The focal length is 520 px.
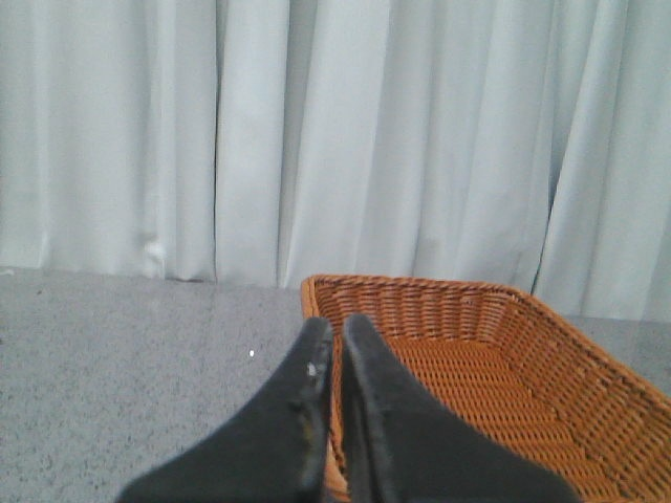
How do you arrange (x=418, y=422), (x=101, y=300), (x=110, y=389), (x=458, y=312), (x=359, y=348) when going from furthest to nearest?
(x=101, y=300) → (x=458, y=312) → (x=110, y=389) → (x=359, y=348) → (x=418, y=422)

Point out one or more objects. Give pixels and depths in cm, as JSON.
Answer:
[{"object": "brown wicker basket", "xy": [473, 355], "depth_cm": 51.0}]

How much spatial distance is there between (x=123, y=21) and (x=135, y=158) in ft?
0.517

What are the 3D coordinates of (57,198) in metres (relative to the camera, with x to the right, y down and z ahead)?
(-0.346, -0.039, 0.647)

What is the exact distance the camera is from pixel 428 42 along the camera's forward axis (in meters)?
0.637

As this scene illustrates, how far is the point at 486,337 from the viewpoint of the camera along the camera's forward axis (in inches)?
21.47

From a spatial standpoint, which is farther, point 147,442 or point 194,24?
point 194,24

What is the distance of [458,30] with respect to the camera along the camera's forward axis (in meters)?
0.647

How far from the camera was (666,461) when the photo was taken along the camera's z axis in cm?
32.0

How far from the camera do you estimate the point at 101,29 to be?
23.67 inches

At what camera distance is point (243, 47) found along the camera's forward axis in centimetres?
60.8

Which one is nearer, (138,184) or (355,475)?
(355,475)

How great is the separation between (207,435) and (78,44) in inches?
18.80

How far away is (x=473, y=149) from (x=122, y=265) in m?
0.476

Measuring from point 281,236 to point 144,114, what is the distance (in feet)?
0.736

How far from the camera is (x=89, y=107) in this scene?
24.47 inches

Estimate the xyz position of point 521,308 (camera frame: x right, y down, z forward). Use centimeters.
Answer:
(18.9, 8.0, 52.8)

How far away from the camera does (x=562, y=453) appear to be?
36.7 cm
